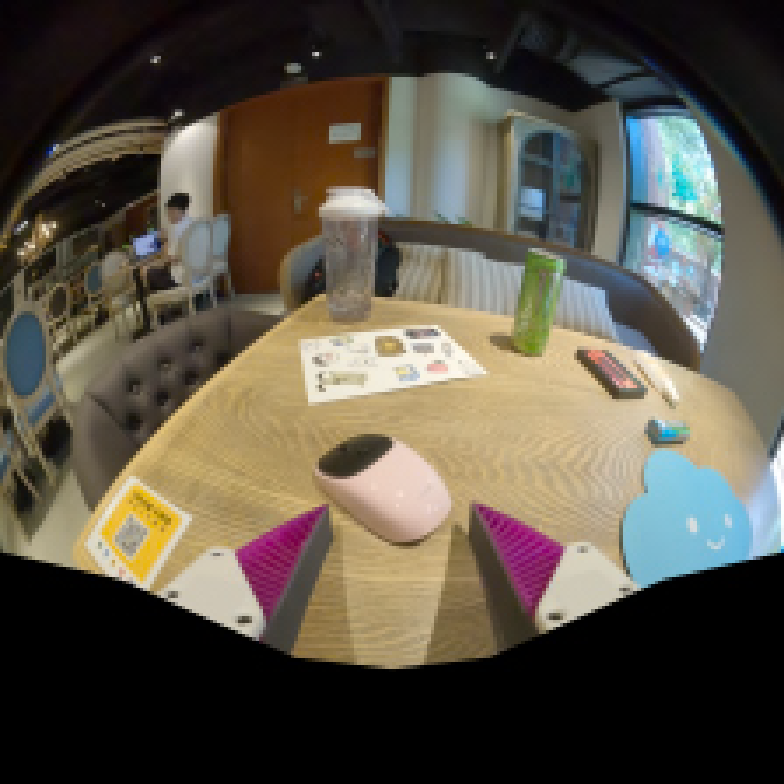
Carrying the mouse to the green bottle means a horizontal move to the right in the frame.
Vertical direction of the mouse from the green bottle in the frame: down
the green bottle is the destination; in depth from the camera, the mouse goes farther
